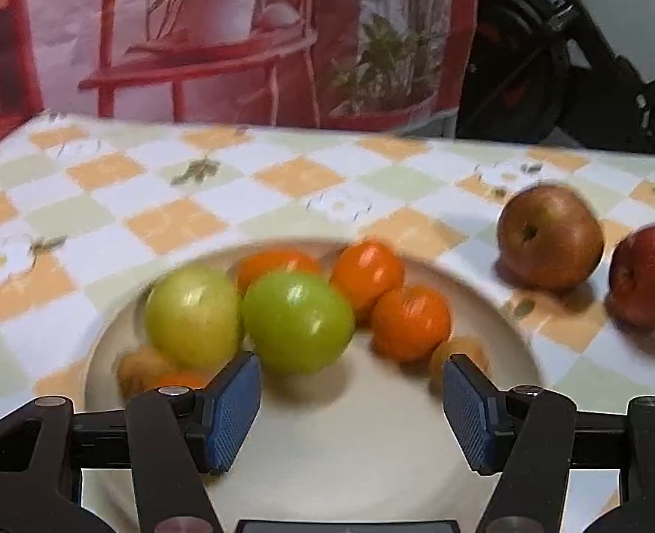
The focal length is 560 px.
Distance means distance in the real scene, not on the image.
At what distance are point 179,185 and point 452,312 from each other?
233mm

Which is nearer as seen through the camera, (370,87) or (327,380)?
(327,380)

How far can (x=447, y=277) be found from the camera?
284 mm

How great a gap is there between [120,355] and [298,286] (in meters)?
0.085

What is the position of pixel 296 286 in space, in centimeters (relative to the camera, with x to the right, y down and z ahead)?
(-1.3, 0.8, 23.7)

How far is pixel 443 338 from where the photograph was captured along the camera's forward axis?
0.252 metres

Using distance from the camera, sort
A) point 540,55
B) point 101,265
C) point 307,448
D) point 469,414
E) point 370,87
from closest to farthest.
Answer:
point 469,414, point 307,448, point 101,265, point 370,87, point 540,55

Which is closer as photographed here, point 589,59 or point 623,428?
point 623,428

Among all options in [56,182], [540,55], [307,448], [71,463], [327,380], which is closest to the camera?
[71,463]

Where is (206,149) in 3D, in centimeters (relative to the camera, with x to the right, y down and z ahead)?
(-10.3, -9.8, 46.4)

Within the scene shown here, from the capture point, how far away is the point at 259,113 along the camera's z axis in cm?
97.2

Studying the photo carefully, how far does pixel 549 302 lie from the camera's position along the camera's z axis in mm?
311

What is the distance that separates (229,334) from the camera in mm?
238

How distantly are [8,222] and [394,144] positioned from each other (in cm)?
32.6

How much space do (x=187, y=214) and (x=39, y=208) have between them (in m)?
0.115

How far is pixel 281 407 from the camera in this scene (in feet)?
0.782

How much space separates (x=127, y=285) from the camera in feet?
1.009

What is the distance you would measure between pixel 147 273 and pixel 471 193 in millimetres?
245

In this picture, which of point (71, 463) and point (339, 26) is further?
point (339, 26)

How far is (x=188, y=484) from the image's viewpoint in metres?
0.073

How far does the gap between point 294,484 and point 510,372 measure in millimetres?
108

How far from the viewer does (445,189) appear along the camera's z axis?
420mm

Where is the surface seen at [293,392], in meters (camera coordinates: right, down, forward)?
(-0.015, 0.056, 0.245)
